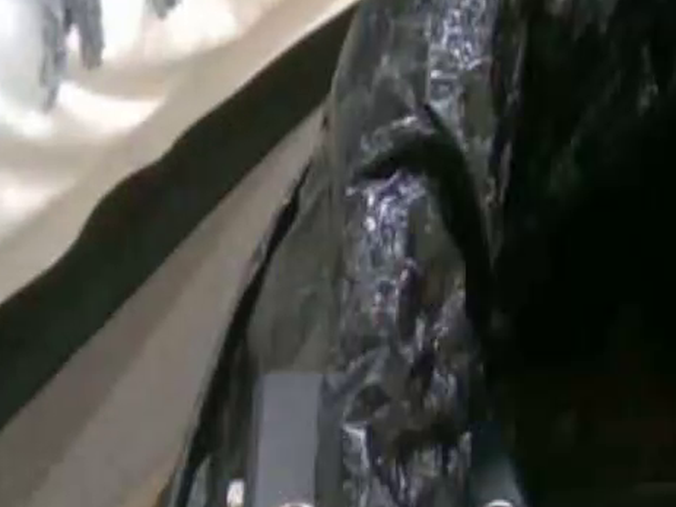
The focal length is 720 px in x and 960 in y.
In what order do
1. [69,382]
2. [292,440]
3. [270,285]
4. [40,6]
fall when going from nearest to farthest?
[292,440], [270,285], [40,6], [69,382]

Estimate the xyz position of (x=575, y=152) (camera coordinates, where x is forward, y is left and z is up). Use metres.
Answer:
(0.148, -0.047, 0.015)

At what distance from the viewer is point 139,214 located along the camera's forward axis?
17.41 inches

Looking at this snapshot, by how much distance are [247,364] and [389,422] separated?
1.62 inches

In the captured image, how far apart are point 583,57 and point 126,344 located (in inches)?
17.60

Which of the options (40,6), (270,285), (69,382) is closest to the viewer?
(270,285)

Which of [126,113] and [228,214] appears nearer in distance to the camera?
[126,113]

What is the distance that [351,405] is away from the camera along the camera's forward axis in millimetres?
98

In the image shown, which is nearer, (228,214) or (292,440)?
(292,440)

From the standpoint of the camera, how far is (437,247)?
110 millimetres

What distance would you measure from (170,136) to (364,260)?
0.310 metres

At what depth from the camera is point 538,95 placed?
13.6 cm

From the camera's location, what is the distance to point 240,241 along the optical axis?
1.940 ft

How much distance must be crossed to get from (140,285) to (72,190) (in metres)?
0.177

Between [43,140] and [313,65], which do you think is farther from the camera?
[313,65]

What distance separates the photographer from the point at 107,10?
286 millimetres

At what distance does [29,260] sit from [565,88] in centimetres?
24.5

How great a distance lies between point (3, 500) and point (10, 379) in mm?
135

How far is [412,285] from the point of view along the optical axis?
0.106 metres

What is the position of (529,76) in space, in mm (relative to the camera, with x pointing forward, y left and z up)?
(132, -33, 23)

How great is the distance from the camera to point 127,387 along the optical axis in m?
0.543

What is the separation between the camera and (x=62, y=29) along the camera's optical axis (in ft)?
0.875

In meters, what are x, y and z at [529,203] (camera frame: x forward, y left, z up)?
(0.143, -0.037, 0.007)
